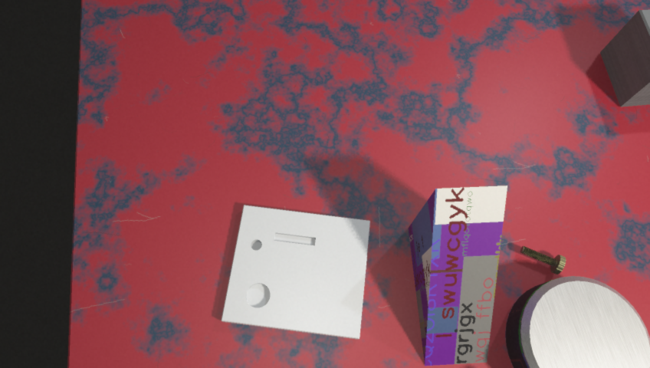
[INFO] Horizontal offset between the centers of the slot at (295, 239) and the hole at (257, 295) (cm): 4.8
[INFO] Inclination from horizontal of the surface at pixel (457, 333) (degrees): 41
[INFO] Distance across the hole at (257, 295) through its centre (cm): 1.7
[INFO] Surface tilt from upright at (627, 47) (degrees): 0
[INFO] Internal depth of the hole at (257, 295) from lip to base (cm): 0.5
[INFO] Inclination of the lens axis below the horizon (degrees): 69
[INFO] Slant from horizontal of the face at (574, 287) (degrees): 0
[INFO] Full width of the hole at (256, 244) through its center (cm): 0.8
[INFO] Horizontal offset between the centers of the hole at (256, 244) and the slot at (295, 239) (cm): 2.9
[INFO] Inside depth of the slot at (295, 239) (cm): 0.3
